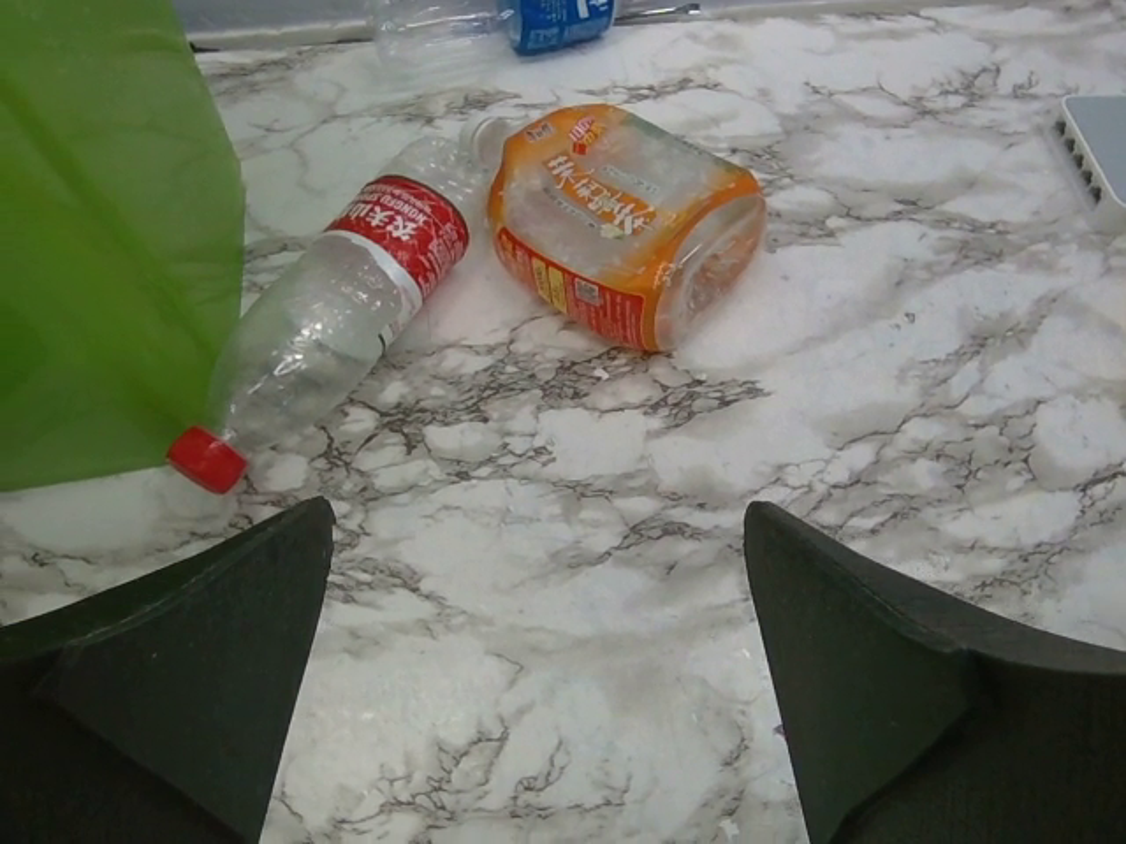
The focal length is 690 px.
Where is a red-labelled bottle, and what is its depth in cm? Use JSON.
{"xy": [335, 308], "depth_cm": 33.4}
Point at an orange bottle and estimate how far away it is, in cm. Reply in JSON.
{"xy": [616, 220], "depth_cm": 36.9}
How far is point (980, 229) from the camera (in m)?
0.430
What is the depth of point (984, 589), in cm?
32.7
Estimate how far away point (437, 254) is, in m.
0.364
